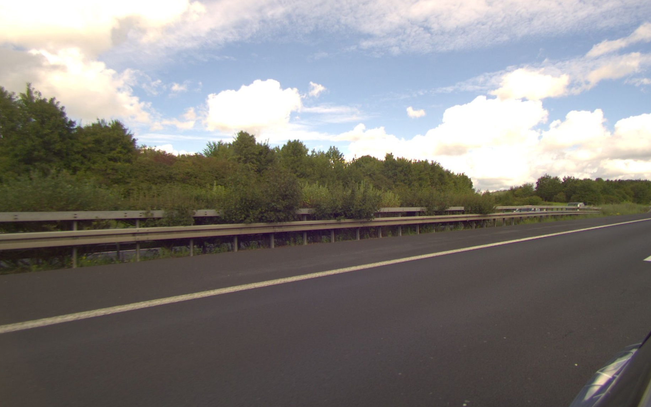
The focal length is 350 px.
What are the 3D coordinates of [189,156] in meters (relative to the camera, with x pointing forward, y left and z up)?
(39.56, 15.29, 5.09)

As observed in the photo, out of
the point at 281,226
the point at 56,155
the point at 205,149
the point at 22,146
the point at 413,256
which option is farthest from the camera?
the point at 205,149

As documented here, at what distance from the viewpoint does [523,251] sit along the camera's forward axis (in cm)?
1009

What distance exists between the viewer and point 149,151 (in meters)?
36.1

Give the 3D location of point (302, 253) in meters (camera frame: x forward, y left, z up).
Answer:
(9.25, 0.59, -1.26)

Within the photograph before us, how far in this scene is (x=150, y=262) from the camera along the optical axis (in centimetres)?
805

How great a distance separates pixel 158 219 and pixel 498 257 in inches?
352

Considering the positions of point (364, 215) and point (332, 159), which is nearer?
point (364, 215)

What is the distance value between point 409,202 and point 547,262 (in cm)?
911

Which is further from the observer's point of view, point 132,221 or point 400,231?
point 400,231

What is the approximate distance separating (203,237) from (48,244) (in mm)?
3878

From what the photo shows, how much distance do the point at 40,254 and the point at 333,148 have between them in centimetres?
4943

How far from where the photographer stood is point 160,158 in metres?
35.2

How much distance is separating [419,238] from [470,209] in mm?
7511

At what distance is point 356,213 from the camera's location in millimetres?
13454

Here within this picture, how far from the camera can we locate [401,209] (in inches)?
614

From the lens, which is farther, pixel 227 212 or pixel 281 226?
pixel 281 226

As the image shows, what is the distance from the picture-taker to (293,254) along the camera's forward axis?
9103mm

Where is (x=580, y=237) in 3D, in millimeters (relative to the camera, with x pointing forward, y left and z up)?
(14221, -10274, -1314)

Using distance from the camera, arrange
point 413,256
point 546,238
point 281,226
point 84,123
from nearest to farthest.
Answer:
point 413,256 < point 281,226 < point 546,238 < point 84,123

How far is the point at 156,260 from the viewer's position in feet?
26.9

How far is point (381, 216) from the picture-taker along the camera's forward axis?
14991 millimetres

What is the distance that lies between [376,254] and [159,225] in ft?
18.8
